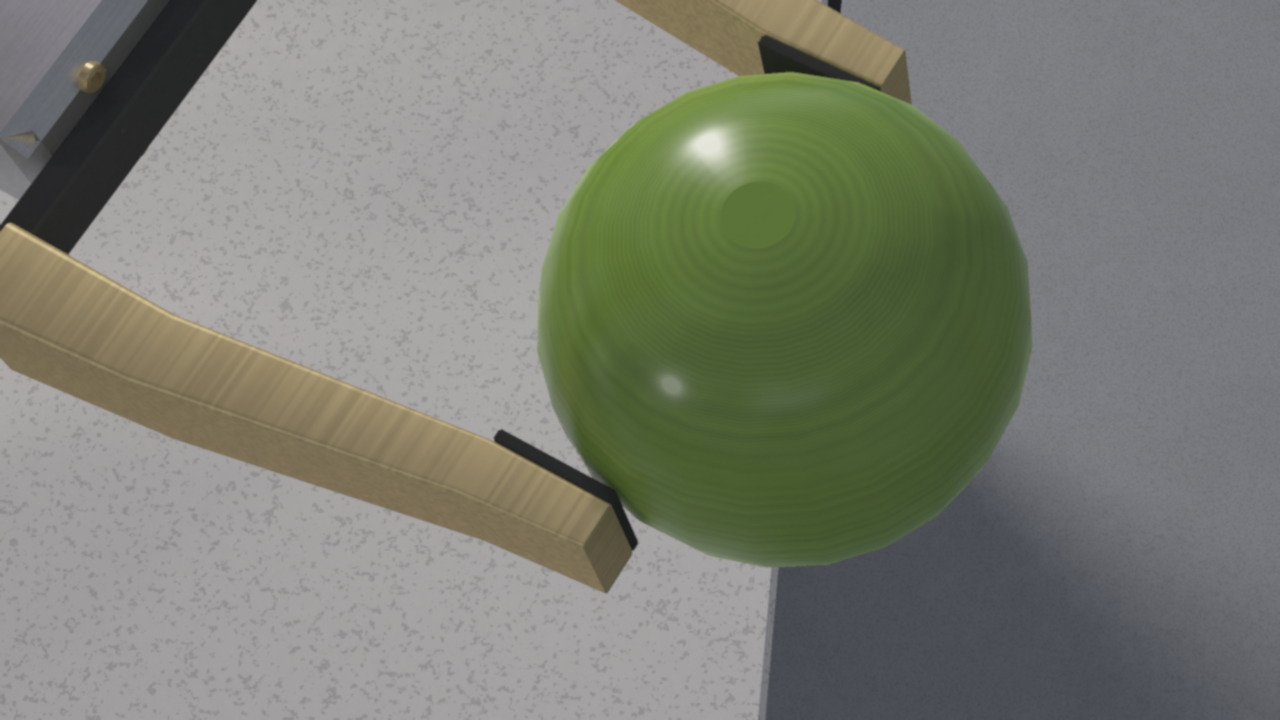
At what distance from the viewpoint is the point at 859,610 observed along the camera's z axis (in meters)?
1.434

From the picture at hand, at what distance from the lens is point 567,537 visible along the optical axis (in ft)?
1.171

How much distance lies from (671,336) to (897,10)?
1361mm

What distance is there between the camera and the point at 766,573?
718mm

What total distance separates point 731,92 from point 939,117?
128.5 cm

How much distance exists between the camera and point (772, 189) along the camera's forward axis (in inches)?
13.51

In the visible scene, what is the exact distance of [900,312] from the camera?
1.113ft

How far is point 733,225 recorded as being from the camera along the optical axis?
34.2 cm

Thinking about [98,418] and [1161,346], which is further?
[1161,346]

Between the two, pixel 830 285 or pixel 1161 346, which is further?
pixel 1161 346

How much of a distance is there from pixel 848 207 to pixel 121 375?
0.111 m

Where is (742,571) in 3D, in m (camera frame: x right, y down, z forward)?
(0.028, 0.059, 0.718)

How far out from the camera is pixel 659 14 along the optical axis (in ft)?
1.338

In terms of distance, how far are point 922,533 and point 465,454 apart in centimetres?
111.5

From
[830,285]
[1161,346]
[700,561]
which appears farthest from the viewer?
[1161,346]

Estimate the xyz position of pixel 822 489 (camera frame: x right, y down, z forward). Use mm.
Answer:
(24, 17, 345)

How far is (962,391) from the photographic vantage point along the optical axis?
346 mm

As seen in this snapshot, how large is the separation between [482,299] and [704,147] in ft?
1.384

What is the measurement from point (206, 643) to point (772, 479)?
39.0cm

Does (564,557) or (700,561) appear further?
(700,561)

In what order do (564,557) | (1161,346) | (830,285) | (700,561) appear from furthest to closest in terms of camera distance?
(1161,346) > (700,561) > (564,557) > (830,285)

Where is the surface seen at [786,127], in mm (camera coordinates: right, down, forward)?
(20, -31, 349)

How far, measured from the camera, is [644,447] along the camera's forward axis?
0.348m
